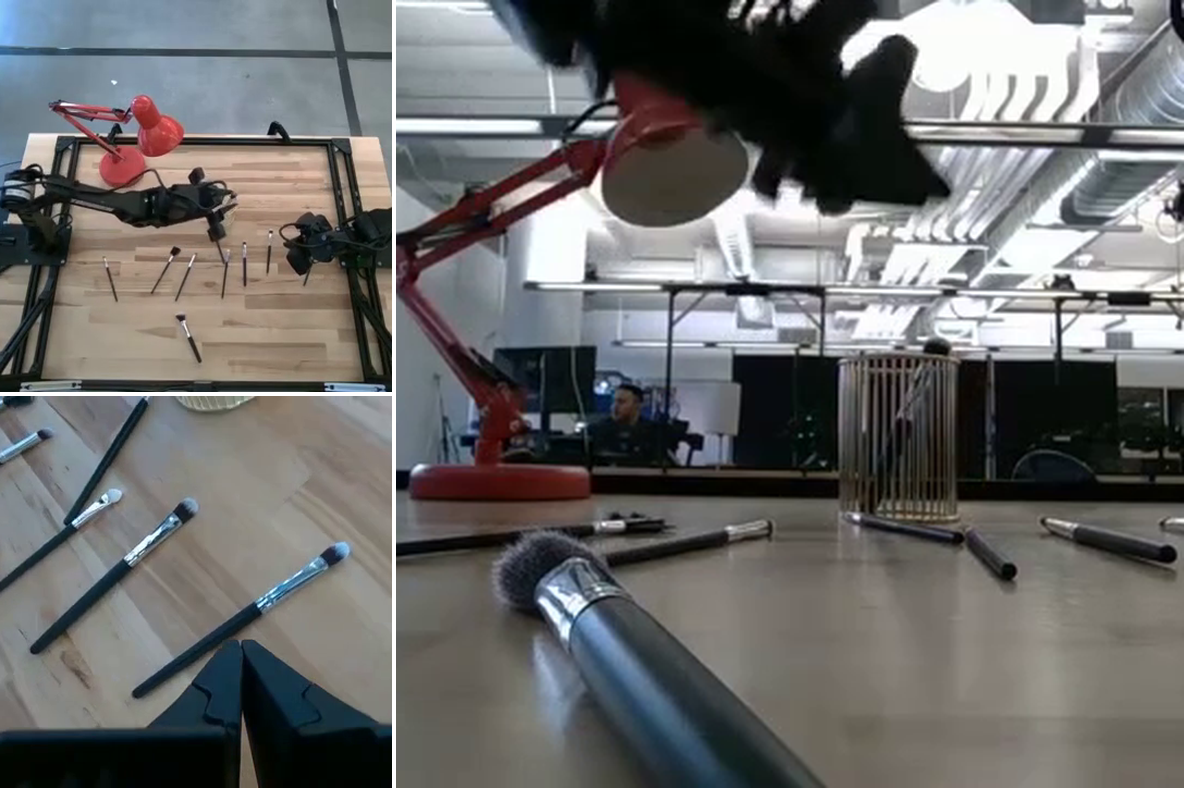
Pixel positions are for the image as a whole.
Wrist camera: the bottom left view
Q: Under 13 centimeters from the camera, pixel (386, 548)?
[A] Yes [B] No
A: B
Q: Is it the case that pixel (332, 678) is closer to the camera than pixel (289, 500)?
[A] No [B] Yes
A: B
Q: From where the camera stands, is pixel (221, 491) or the brush at (237, 618) closer?
[A] pixel (221, 491) [B] the brush at (237, 618)
A: B
Q: What's the straight distance from pixel (221, 491) over to the brush at (237, 618)?
[A] 5.1 centimeters [B] 12.5 centimeters [C] 8.0 centimeters
A: C
Q: Need depth of pixel (264, 747) from the camera.
[A] 16.1 centimeters [B] 7.7 centimeters
A: B
Q: Please identify which of pixel (127, 448) and pixel (391, 571) is nearest the camera.
[A] pixel (391, 571) [B] pixel (127, 448)
A: A
Q: Checking: how far is pixel (289, 500) from pixel (264, 747)?
[A] 62.2 centimeters [B] 30.5 centimeters [C] 15.0 centimeters [D] 127.0 centimeters
A: C
Q: Estimate the real-world distance between pixel (332, 678) and pixel (127, 448).
[A] 19.8 centimeters [B] 28.7 centimeters
A: A
